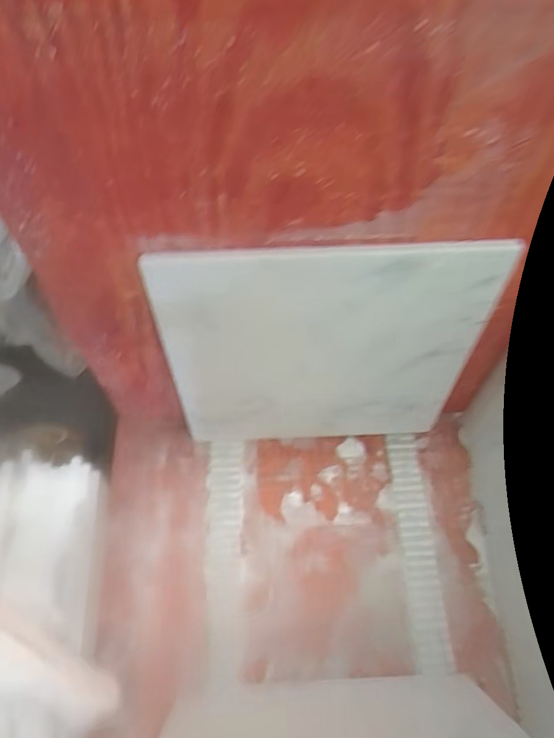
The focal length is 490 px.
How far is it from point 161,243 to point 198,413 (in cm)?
23.7

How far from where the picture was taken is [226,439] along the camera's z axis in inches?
24.57

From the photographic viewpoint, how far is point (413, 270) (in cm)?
40.2

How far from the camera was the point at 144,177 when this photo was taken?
33.6cm

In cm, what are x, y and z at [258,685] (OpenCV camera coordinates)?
(-2.0, 33.3, 51.7)

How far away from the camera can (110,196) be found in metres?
0.347

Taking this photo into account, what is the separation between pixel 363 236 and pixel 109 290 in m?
0.218

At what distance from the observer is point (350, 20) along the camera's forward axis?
0.863 ft

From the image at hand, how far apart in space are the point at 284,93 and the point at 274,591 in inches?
19.82

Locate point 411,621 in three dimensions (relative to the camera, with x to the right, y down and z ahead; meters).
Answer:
(0.150, 0.281, 0.547)

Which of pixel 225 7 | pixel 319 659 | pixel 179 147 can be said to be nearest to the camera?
pixel 225 7

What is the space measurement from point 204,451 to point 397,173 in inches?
16.28

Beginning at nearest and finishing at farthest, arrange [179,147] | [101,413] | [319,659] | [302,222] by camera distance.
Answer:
[179,147], [302,222], [319,659], [101,413]

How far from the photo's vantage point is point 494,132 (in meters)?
0.319

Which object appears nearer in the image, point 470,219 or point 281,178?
point 281,178

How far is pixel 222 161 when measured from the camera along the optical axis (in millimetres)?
328

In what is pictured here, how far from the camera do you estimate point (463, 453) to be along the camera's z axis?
62.9 cm

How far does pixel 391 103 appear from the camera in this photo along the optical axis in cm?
29.8

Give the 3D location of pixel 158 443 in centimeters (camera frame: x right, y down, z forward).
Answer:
(-15.1, 9.5, 62.9)

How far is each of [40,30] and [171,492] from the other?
484 mm

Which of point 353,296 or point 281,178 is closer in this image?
point 281,178

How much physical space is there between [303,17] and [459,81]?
0.101m

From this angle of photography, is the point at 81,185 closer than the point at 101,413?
Yes
